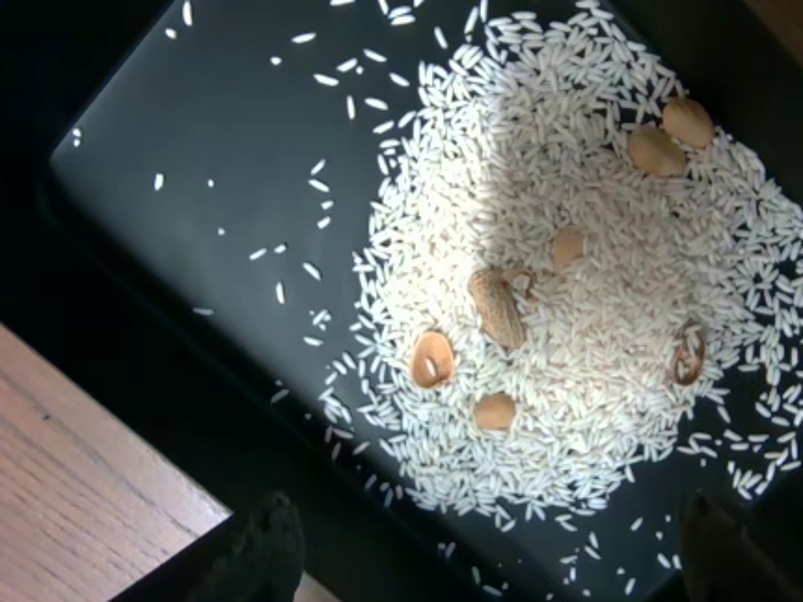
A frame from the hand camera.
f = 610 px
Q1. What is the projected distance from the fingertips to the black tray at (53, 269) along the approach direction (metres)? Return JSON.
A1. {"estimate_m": 0.095}

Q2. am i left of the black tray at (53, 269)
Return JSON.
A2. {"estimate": false}

